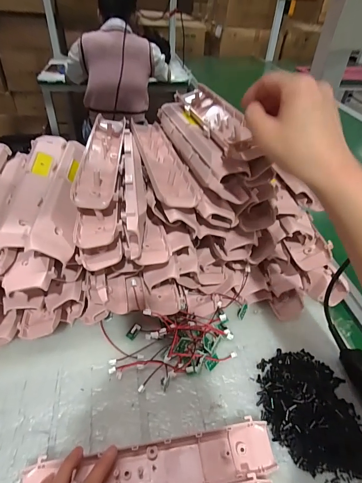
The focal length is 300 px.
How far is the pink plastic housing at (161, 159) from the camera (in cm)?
44.9
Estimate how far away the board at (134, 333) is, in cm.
47.1
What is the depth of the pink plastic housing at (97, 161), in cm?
46.6
